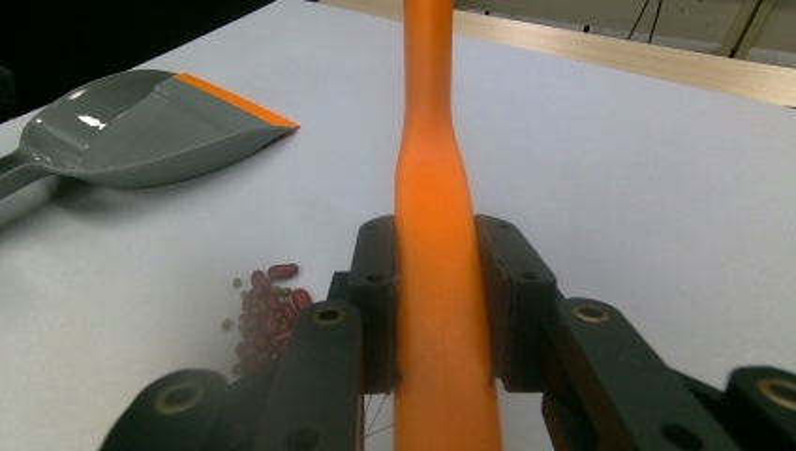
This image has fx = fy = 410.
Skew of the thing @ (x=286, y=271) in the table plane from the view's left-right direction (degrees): 3 degrees
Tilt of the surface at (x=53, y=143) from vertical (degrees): 30 degrees
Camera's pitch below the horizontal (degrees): 47 degrees
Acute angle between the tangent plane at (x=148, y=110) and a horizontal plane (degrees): 2 degrees
